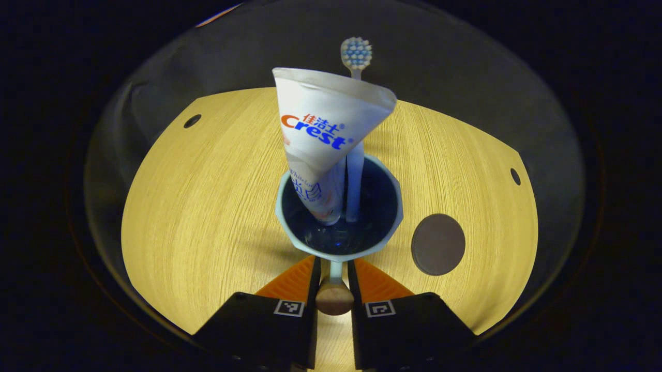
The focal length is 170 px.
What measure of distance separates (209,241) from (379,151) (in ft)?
1.062

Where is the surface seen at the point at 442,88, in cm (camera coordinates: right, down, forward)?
(23.3, -24.1, 21.9)

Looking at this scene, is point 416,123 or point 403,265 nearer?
point 403,265

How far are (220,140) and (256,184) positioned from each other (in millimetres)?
170

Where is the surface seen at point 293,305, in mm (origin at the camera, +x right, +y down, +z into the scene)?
(-20, 69, 66)

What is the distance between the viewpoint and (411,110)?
0.312m

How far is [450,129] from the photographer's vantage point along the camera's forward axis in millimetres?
297

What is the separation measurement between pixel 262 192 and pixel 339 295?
19.1cm

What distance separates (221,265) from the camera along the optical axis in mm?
175

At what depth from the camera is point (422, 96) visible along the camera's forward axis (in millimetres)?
273

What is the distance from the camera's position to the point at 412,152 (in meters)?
0.267

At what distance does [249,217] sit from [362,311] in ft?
0.654

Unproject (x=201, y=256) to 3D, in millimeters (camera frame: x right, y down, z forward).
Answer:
(-200, 117, 179)

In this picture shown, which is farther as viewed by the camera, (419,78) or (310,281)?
(419,78)

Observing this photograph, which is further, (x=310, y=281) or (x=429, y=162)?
(x=429, y=162)

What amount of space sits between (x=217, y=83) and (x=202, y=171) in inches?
14.31

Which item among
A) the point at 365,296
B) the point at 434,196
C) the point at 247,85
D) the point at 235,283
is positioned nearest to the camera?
the point at 365,296

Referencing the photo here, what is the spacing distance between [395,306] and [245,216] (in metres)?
0.215

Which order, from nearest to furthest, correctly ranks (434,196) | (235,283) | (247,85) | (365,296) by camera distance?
(365,296) < (235,283) < (434,196) < (247,85)

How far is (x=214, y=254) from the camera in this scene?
18.2cm

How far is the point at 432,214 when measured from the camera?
0.212 metres

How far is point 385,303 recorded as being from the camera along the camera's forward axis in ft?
0.216

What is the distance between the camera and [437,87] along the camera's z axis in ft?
0.737
